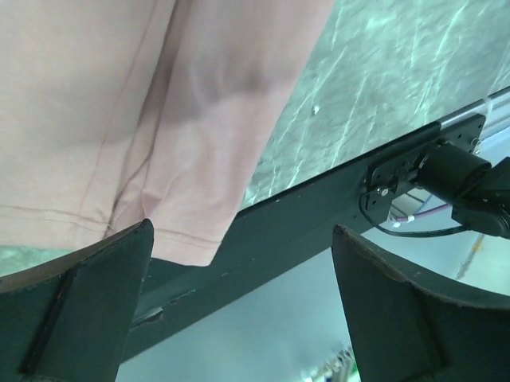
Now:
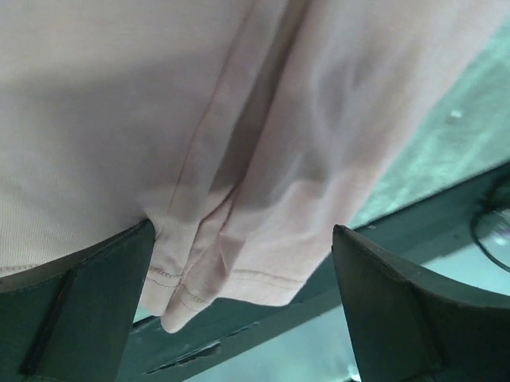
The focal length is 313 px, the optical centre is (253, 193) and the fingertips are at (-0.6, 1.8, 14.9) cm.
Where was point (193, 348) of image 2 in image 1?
[139, 314]
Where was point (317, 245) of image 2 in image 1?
[224, 209]
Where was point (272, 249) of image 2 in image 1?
[188, 212]
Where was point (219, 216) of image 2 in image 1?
[140, 176]
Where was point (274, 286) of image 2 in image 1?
[193, 246]
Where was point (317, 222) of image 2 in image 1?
[221, 188]
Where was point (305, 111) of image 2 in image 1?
[191, 94]
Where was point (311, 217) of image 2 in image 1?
[216, 184]
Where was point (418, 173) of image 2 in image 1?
[303, 155]
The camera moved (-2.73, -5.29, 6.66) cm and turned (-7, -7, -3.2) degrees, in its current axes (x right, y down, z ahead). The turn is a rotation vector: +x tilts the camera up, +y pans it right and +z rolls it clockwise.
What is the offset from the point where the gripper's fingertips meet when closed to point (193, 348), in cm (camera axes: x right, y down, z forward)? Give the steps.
In image 1: (139, 314)
Lens distortion: small
Without the rotation = (139, 314) rotated by (7, 7, 3.2) degrees = (179, 263)
Disparity in y = 263 - 348 = -85 px
Pixels from centre = 263 - 193 = 70 px
Depth = (focal length * move down - pixels from centre * move ahead) / disparity = (313 * (-5.29) - 70 * 6.66) / (-85) = (-1655.77 - 466.2) / (-85) = -2121.97 / (-85) = 25.0 cm
Right of the camera ≈ -4.9 cm
Down from the camera ≈ 12.5 cm
Offset = (right, down, depth) - fingertips = (-4.9, 12.5, 25.0) - (-0.6, 1.8, 14.9) = (-4.3, 10.7, 10.1) cm
If I closed now, would that point be between the fingertips? no
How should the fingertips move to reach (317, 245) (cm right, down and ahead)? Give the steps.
In image 1: (224, 209)
Lens distortion: small
Without the rotation = (224, 209) rotated by (7, 7, 3.2) degrees = (263, 170)
Disparity in y = 170 - 245 = -75 px
Pixels from centre = 170 - 193 = -23 px
Depth = (focal length * move down - pixels from centre * move ahead) / disparity = (313 * (-5.29) - (-23) * 6.66) / (-75) = (-1655.77 - (-153.18)) / (-75) = -1502.59 / (-75) = 20.0 cm
Right of the camera = (x - centre x) * depth / focal length = (317 - 253) * 20.0 / 313 = 4.1 cm
Down from the camera = (y - centre y) * depth / focal length = (245 - 193) * 20.0 / 313 = 3.3 cm
Offset = (right, down, depth) - fingertips = (4.1, 3.3, 20.0) - (-0.6, 1.8, 14.9) = (4.7, 1.5, 5.1) cm
If I closed now, would that point be between the fingertips? no
